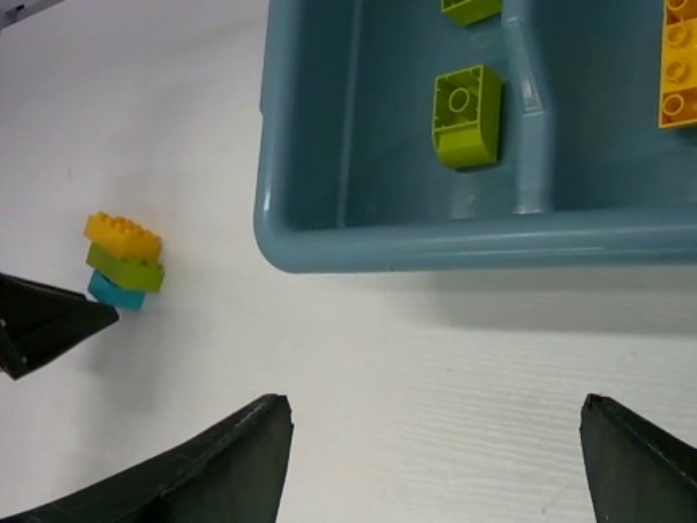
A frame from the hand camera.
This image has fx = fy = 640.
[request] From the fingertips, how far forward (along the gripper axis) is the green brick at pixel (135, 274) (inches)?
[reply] Something like 10.8 inches.
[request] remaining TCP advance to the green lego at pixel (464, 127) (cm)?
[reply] Around 21.3 centimeters to go.
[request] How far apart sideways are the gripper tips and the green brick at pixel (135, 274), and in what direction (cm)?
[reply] That's 23.9 centimeters to the left.
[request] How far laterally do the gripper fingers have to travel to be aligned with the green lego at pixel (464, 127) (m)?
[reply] Close to 0.015 meters to the right.
